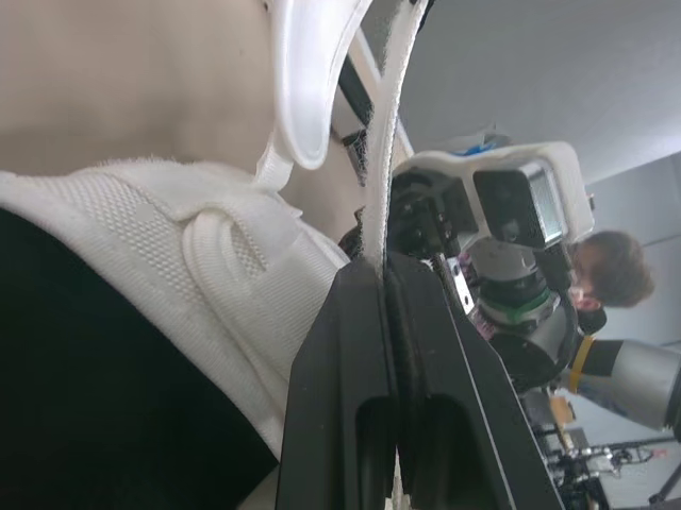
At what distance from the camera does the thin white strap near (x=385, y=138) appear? approx. 8.3 cm
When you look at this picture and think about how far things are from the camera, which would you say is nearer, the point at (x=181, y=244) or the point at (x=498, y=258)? the point at (x=181, y=244)
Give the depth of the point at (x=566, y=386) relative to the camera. approx. 35.9 cm
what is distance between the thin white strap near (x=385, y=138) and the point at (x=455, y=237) approx. 15.1 cm
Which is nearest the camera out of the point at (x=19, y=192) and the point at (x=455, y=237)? the point at (x=19, y=192)
